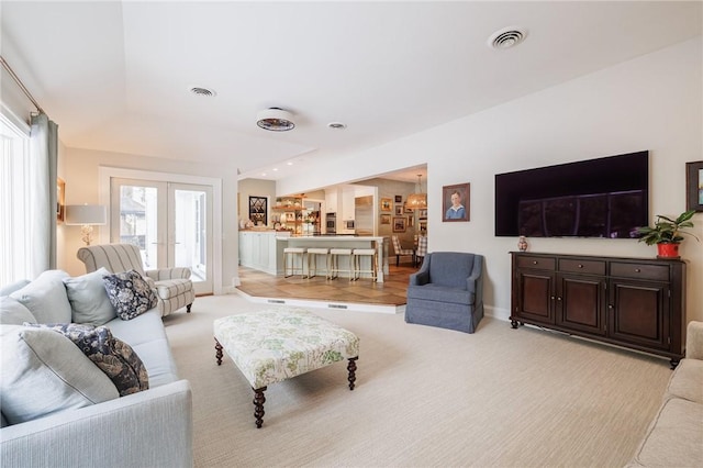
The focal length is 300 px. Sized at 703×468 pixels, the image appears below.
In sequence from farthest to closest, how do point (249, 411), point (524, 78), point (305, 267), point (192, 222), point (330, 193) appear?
point (330, 193)
point (305, 267)
point (192, 222)
point (524, 78)
point (249, 411)

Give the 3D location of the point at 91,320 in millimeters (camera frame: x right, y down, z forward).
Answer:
(-2119, 703, 2469)

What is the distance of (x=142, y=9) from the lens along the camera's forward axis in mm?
2053

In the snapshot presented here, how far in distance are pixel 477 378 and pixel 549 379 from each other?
1.84ft

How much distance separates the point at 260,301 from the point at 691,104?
558 cm

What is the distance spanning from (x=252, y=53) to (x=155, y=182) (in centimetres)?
376

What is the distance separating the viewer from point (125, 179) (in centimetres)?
505

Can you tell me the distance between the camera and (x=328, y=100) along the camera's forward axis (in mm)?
3615

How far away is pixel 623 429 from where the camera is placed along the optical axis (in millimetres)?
1795

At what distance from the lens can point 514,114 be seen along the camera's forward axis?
378 cm

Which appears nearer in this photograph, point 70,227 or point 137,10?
point 137,10

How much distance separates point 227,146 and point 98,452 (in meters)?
4.82

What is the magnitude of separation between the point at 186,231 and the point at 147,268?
0.88m

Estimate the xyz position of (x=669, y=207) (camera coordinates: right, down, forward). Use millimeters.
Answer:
(2862, -242, 2725)

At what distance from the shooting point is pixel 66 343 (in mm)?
1066

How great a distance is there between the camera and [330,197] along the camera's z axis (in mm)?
10172

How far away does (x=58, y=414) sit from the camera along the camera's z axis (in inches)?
37.9

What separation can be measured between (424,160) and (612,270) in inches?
112

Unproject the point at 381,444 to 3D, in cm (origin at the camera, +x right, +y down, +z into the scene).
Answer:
(17, 117, 169)

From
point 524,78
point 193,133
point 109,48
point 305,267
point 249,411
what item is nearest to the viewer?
point 249,411

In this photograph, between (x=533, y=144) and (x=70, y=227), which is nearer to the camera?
(x=533, y=144)

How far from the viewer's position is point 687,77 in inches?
104

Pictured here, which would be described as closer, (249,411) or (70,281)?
(249,411)
